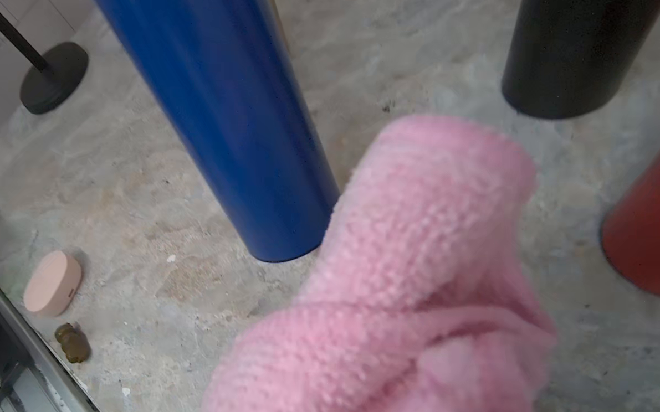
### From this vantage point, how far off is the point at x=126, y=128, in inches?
~16.3 in

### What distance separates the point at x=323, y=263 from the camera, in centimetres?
~7.2 cm

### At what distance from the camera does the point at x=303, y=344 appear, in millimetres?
~60 mm

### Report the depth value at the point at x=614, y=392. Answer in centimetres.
~22.2 cm

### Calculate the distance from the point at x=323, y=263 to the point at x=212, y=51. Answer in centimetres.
~11.3 cm

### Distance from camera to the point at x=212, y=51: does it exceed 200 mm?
no

